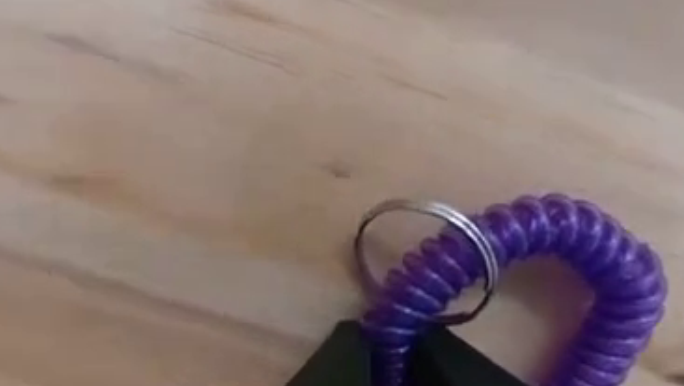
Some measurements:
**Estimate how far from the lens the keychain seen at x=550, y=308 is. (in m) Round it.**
0.11 metres.

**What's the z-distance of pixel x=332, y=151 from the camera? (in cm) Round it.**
11 centimetres.

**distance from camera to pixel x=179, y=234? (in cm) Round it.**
11 centimetres.

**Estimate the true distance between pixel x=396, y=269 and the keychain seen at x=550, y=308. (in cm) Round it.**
3 centimetres.

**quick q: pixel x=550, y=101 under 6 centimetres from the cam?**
Nope.

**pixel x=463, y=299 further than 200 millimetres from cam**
Nope.

